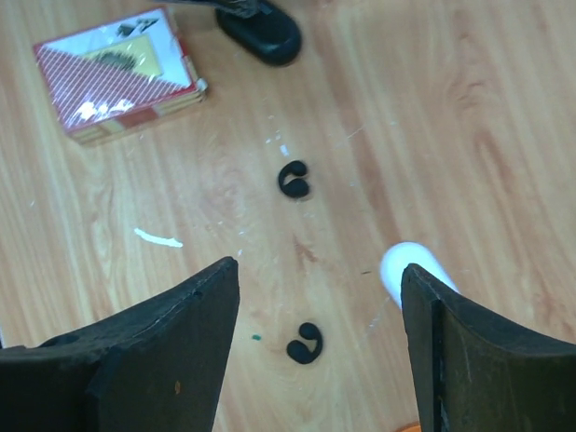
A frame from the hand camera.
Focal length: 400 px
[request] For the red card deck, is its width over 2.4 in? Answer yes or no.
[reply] yes
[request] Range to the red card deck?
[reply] 10.3 in
